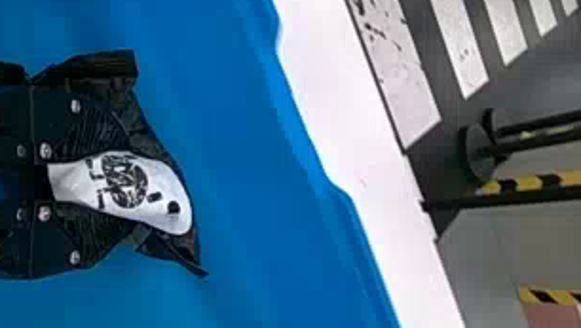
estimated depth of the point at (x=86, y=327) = 18 cm
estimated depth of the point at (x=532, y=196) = 139 cm
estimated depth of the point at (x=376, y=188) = 36 cm
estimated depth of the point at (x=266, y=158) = 21 cm
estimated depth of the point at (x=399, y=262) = 36 cm
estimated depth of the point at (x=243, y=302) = 24 cm
